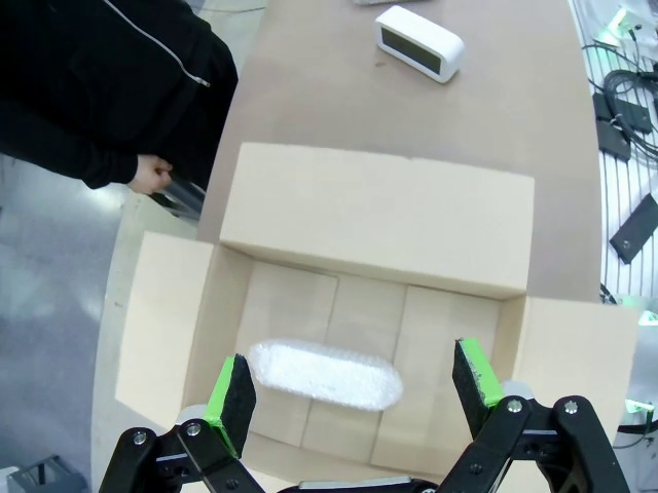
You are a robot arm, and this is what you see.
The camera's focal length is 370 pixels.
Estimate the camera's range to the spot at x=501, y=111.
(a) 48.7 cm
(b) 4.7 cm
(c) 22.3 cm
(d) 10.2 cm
a

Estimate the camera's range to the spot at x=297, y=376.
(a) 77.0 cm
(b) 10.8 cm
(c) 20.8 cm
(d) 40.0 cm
d

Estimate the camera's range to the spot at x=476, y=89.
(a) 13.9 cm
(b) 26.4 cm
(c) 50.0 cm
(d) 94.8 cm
c

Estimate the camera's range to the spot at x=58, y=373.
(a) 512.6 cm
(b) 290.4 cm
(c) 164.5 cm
c

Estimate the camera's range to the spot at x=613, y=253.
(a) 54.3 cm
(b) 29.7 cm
a

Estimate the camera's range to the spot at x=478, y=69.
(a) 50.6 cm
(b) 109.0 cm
a

